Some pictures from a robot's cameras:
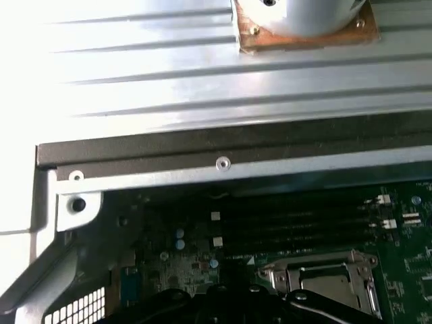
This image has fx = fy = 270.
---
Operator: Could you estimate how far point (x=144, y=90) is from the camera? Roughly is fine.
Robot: Approximately 0.29 meters
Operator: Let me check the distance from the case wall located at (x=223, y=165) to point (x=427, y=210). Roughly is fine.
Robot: Approximately 0.24 meters
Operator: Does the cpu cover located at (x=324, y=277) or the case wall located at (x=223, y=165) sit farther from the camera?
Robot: The cpu cover
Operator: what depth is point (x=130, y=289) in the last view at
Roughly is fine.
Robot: Approximately 0.21 meters
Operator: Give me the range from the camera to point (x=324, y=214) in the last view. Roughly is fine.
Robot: Approximately 0.23 meters
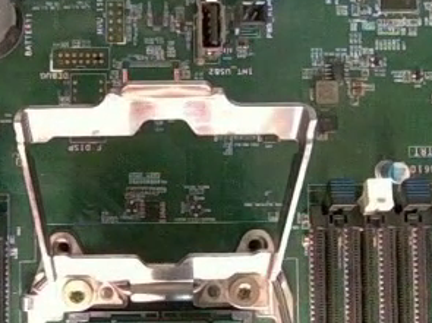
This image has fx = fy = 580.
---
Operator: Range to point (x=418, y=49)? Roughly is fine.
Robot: Approximately 0.18 meters
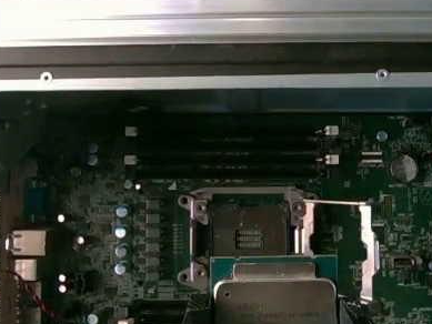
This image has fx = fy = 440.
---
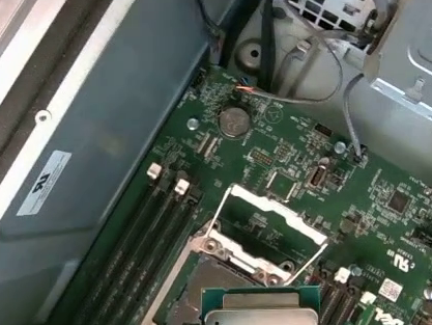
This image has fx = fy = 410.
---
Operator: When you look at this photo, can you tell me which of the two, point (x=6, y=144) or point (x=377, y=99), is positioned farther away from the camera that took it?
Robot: Point (x=377, y=99)
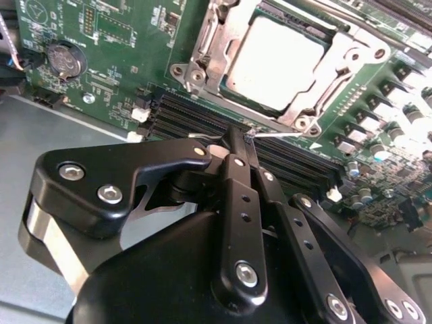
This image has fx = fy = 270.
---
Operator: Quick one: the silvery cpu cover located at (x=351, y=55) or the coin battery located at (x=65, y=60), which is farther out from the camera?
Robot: The coin battery
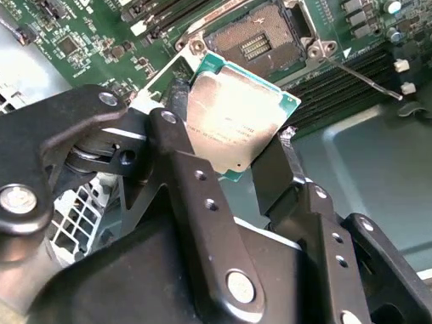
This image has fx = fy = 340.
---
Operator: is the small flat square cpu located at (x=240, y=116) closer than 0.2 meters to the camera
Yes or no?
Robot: Yes
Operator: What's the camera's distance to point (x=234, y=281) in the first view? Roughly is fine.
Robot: Approximately 0.22 meters
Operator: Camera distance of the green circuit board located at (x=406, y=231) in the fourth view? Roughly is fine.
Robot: Approximately 0.27 meters
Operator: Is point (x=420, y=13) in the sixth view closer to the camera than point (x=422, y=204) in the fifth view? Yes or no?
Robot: No
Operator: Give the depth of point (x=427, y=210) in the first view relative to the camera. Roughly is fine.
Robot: Approximately 0.24 meters
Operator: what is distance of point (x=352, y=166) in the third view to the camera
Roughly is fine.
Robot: Approximately 0.32 meters
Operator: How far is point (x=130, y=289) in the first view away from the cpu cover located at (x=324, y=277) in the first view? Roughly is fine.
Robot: Approximately 0.16 meters
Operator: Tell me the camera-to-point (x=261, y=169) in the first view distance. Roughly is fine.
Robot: Approximately 0.09 meters
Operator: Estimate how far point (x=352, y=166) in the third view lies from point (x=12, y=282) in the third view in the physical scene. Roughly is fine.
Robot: Approximately 0.25 meters
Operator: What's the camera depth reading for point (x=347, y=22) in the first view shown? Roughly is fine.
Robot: Approximately 0.29 meters
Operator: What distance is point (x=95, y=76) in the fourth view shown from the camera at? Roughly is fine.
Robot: Approximately 0.16 meters
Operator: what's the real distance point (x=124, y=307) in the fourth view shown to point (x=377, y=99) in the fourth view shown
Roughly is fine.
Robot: Approximately 0.23 meters
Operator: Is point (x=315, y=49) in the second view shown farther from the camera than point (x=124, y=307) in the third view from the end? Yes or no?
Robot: No
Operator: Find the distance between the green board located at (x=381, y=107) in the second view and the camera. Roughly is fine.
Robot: Approximately 0.18 meters
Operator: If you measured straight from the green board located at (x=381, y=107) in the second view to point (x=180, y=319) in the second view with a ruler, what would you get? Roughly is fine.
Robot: Approximately 0.08 meters
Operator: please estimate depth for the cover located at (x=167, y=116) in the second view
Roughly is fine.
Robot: Approximately 0.12 meters
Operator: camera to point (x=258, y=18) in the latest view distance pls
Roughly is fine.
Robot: Approximately 0.23 meters
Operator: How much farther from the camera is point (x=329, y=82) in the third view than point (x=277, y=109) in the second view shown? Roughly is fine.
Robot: 0.05 meters
